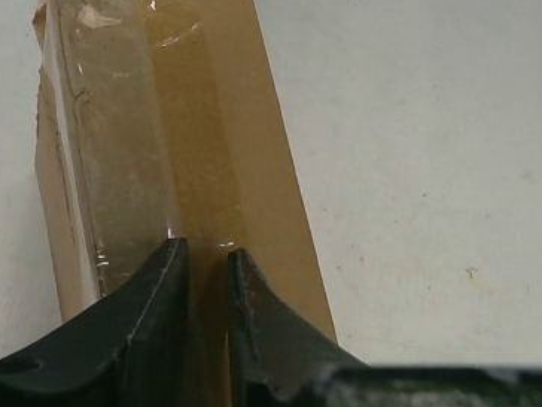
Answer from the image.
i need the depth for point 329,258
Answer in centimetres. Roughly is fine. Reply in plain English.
Measured from the camera, point 329,258 is 37 centimetres away.
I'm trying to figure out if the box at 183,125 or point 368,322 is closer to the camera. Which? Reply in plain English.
Checking the box at 183,125 against point 368,322, the one with less depth is the box at 183,125.
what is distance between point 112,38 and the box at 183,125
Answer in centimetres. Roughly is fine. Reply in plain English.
Measured in 3D, the distance from point 112,38 to the box at 183,125 is 3 centimetres.
